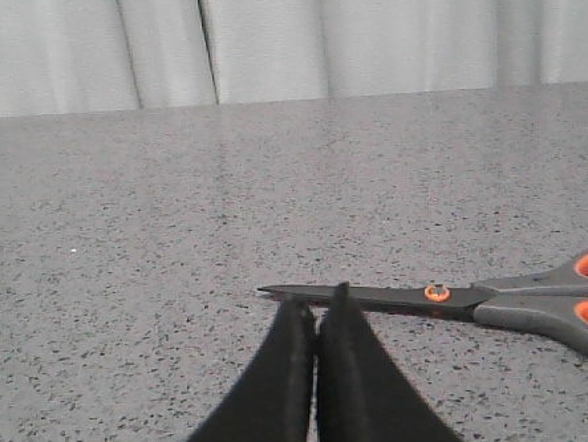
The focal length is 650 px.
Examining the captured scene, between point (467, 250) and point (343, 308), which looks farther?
point (467, 250)

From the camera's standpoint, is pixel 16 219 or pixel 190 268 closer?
pixel 190 268

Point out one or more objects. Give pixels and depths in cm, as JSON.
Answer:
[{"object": "scissors", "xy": [530, 305], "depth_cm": 27.1}, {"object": "table", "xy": [93, 239], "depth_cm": 37.7}]

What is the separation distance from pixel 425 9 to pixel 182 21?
0.697 ft

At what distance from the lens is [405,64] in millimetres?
589

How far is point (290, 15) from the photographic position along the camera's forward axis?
56.3 cm

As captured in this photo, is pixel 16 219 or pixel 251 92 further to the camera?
pixel 251 92

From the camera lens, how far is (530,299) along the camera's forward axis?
275mm

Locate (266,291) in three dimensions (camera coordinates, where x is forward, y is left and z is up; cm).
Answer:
(31.0, 1.3, -3.2)

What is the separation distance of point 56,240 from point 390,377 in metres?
0.327

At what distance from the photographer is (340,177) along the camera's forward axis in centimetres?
43.3

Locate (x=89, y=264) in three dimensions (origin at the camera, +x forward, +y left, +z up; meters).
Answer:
(0.351, 0.106, -0.022)

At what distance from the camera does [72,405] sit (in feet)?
0.837

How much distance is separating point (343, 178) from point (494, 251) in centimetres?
12.8

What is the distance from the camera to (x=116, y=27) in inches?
22.47

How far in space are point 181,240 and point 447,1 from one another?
13.09 inches

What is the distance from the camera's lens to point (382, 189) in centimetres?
41.0

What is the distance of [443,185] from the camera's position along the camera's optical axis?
0.410 meters
